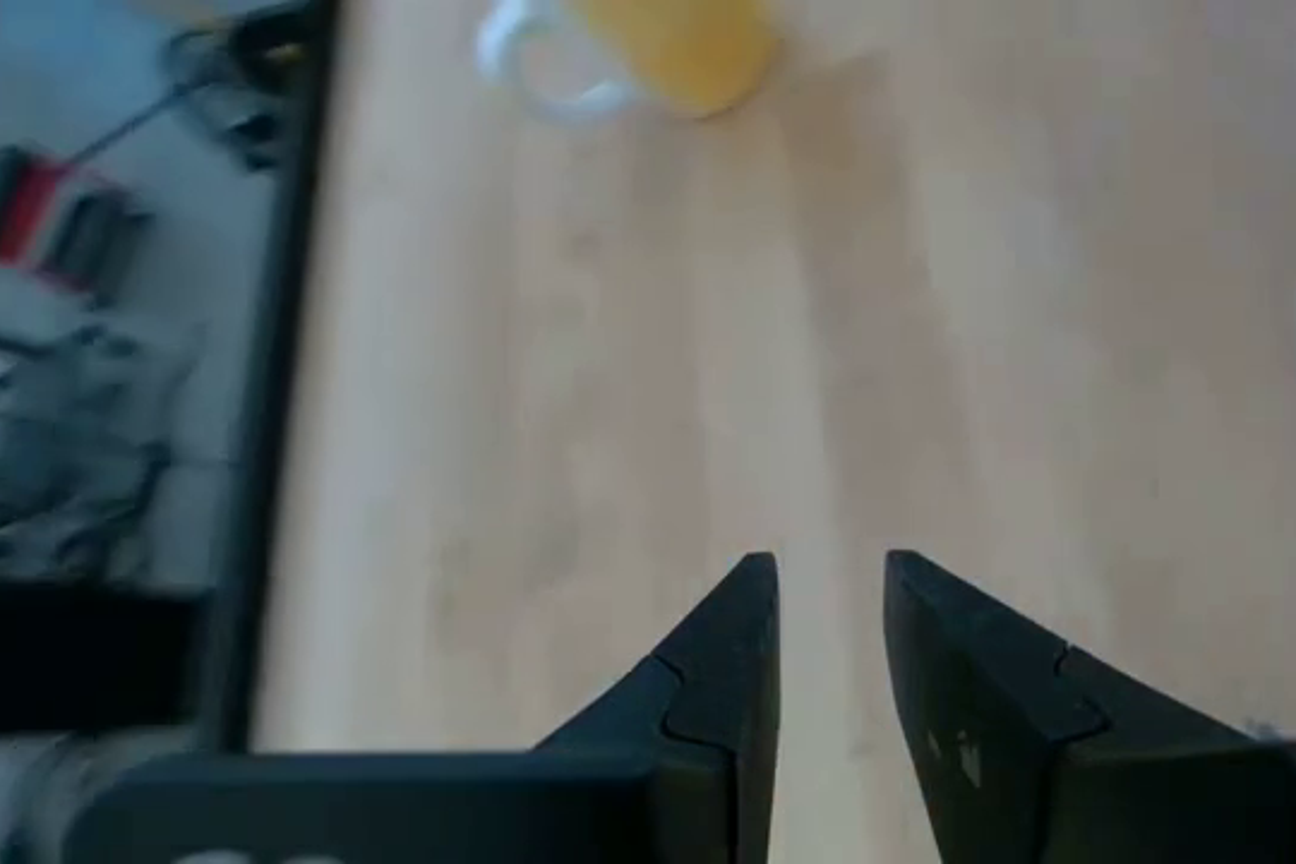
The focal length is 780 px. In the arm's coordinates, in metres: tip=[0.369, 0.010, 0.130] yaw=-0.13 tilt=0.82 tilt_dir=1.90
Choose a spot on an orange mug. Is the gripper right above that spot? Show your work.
Orange mug: at (680, 51)
Where the gripper would land: (994, 657)
Gap right in the image ≈ -0.082 m
Gap up in the image ≈ 0.221 m
Image right, in the arm's axes = (cos(yaw), sin(yaw)) = (cos(-0.13), sin(-0.13)) = (0.992, -0.130)
Image up, in the arm's axes = (-sin(yaw), cos(yaw)) = (0.130, 0.992)
Move = gap right * image right + gap up * image up = -0.082 * (0.992, -0.130) + 0.221 * (0.130, 0.992) = (-0.053, 0.230) m
Target = tip + move = (0.369, 0.010) + (-0.053, 0.230) = (0.316, 0.240) m
Distance to move = sqrt((-0.053)^2 + 0.230^2) = 0.236 m
Lined up (within 0.02 m)? 0.236 >= 0.02, so no
